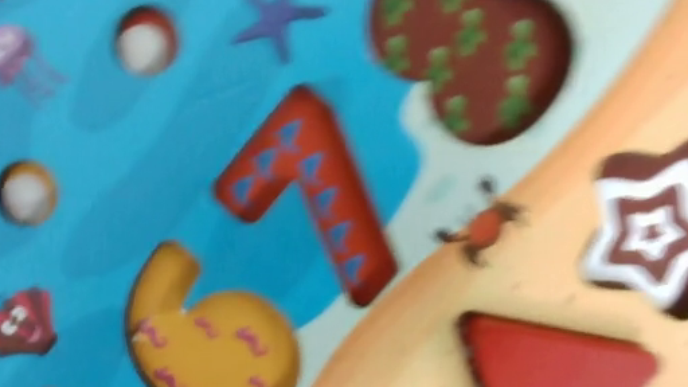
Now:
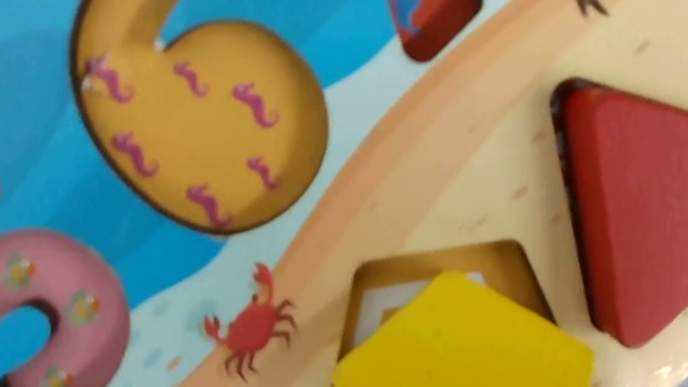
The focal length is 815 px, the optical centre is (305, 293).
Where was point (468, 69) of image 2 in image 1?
[393, 310]
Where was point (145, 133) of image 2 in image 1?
[176, 366]
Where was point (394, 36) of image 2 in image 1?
[341, 293]
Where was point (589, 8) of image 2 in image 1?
[475, 264]
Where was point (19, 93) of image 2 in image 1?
[90, 349]
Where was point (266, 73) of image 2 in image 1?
[256, 321]
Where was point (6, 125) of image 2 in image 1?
[82, 371]
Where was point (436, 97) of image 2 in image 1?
[373, 330]
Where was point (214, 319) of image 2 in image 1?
out of view
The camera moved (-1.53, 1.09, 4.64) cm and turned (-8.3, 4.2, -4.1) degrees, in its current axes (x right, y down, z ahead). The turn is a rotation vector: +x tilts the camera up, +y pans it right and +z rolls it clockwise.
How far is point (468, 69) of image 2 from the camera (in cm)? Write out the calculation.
Same point in image 1: (393, 310)
Lens distortion: small
Corrected for the turn = (393, 310) rotated by (8.3, -4.2, 4.1) degrees = (336, 196)
Shift in x = 336 − 468 = -132 px
Pixels from centre = 336 − 305 = 31 px
Depth = (focal length × move right − pixels from centre × move ahead) / shift = (815 × (-1.53) − 31 × 4.64) / (-132) = (-1246.95 − 143.84) / (-132) = -1390.79 / (-132) = 10.5 cm
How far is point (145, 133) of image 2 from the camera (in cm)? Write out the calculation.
Same point in image 1: (176, 366)
Lens distortion: small
Corrected for the turn = (176, 366) rotated by (8.3, -4.2, 4.1) degrees = (113, 236)
Shift in y = 236 − 133 = 103 px
Pixels from centre = 236 − 293 = -57 px
Depth = (focal length × move down − pixels from centre × move ahead) / shift = (815 × 1.09 − (-57) × 4.64) / 103 = (888.35 − (-264.48)) / 103 = 1152.83 / 103 = 11.2 cm
